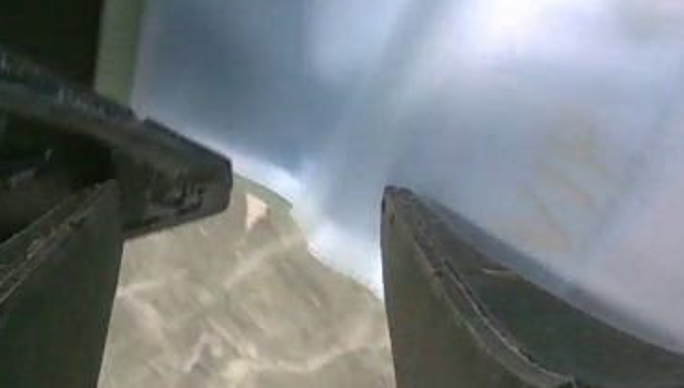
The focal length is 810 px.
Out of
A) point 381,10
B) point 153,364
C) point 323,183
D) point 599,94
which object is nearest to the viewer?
point 599,94

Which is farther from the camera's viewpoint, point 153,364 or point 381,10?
point 153,364

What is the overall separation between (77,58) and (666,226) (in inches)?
5.03

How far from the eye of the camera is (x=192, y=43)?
0.590 ft

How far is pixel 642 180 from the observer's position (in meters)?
0.13

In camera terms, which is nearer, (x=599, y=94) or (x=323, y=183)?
(x=599, y=94)

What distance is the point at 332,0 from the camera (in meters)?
0.16

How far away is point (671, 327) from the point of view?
134 mm

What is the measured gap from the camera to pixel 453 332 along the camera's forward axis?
0.294 ft

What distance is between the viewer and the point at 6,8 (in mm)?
167

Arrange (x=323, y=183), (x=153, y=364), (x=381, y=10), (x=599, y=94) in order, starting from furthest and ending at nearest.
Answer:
(x=153, y=364), (x=323, y=183), (x=381, y=10), (x=599, y=94)

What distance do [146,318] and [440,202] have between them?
0.12m

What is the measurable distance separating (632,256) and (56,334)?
3.55 inches

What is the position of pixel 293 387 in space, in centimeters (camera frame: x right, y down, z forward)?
(-1.3, 4.8, 21.0)

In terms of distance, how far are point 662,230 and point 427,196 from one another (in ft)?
0.14

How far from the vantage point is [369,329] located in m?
0.19

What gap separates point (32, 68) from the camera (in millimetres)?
128

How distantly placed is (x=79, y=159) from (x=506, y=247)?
3.01 inches

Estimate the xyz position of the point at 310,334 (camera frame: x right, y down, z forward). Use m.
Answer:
(-0.008, 0.034, 0.201)

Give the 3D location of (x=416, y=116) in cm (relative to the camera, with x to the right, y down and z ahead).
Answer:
(1.4, -1.5, 15.4)

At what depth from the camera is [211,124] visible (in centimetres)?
18.5

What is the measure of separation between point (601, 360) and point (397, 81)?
9.0cm

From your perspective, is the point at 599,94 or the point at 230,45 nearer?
the point at 599,94
